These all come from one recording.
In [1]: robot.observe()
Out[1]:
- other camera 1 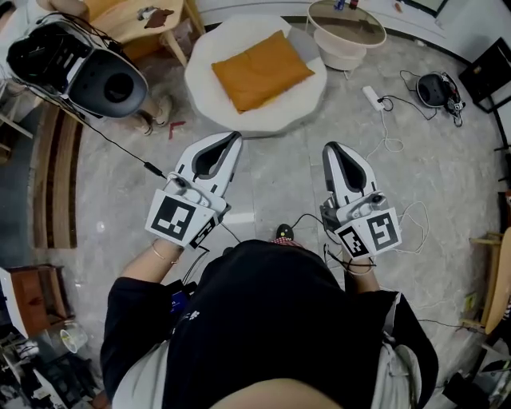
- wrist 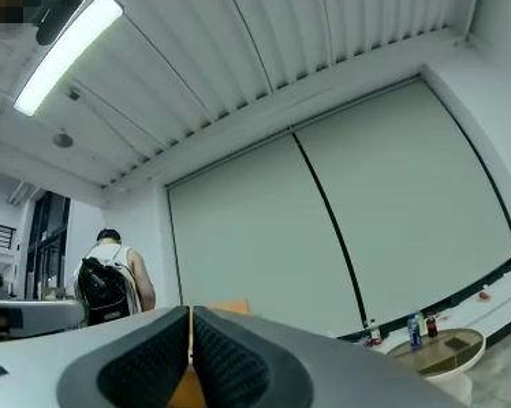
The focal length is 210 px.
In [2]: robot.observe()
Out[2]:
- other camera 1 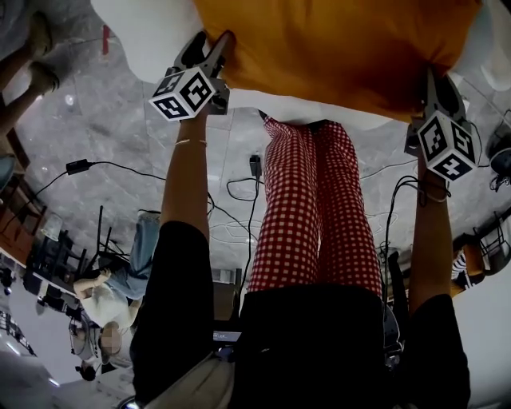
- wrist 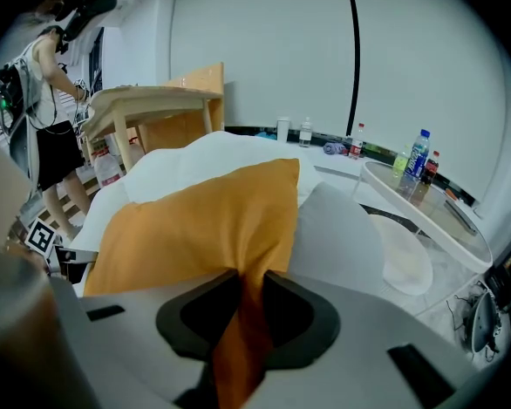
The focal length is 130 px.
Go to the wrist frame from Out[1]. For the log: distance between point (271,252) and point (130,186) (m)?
Roughly 2.11 m.
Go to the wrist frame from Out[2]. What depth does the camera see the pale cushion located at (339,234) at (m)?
That's 0.21 m.
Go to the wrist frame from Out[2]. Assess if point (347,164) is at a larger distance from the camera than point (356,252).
yep
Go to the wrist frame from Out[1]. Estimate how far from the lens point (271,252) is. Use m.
Depth: 1.99 m.
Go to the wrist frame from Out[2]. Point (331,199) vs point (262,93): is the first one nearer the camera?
yep
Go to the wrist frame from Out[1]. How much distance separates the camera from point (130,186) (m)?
I'd say 2.53 m.
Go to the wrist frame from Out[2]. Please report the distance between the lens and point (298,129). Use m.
The depth is 0.89 m.
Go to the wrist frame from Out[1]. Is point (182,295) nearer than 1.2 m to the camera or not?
nope
